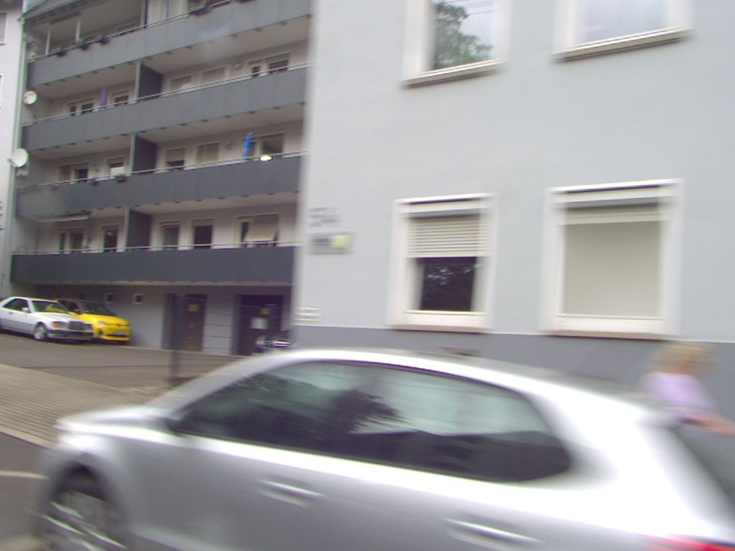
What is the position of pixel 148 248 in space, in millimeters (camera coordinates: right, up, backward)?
(-7980, 950, -22884)

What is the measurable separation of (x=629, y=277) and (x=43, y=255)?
84.8 ft

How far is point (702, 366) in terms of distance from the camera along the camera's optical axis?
4.77 m

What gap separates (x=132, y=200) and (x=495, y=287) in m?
19.7

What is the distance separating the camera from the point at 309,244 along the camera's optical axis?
838cm

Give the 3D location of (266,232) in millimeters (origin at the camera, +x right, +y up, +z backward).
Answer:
(-3531, 1431, -22062)

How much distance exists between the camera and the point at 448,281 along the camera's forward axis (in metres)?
11.0

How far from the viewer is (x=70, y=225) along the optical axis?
90.5 feet

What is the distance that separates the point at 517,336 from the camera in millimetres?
6867

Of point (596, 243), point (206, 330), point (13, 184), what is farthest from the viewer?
point (13, 184)

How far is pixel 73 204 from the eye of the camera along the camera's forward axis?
2537 cm

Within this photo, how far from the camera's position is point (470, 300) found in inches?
470

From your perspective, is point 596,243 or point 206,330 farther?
point 206,330

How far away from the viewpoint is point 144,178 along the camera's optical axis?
23.4m

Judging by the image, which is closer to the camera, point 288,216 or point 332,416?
point 332,416

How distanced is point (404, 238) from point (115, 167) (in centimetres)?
2298

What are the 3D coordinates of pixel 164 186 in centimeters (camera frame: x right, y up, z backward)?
(-738, 309, -2297)

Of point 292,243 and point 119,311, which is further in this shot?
point 119,311

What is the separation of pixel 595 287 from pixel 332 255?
551 cm

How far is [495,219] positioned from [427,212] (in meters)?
0.87

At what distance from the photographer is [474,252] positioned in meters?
7.41

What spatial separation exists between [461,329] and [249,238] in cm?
1599

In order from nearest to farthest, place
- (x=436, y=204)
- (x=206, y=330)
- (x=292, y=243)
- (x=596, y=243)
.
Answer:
(x=436, y=204) → (x=596, y=243) → (x=292, y=243) → (x=206, y=330)
